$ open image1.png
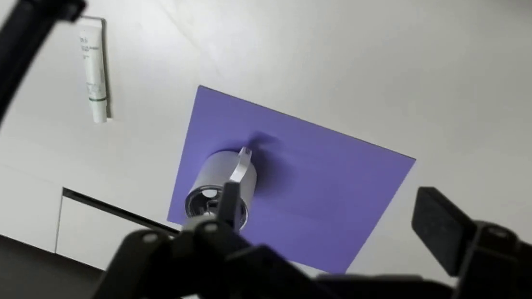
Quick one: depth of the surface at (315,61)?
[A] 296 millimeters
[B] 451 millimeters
[B]
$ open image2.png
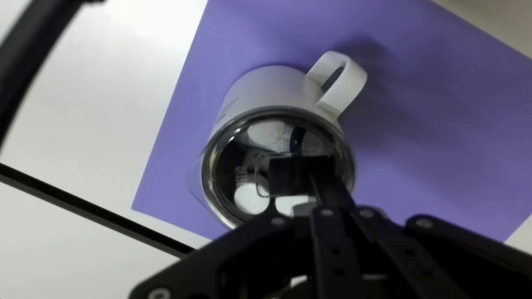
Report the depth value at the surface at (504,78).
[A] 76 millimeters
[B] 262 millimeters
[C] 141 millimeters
[B]
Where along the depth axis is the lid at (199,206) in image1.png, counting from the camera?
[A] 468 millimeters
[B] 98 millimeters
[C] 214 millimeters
[A]
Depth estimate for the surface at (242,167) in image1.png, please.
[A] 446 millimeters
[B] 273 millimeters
[A]
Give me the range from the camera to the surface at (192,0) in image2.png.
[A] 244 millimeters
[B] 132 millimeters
[A]
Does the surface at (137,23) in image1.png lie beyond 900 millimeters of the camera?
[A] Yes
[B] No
[B]
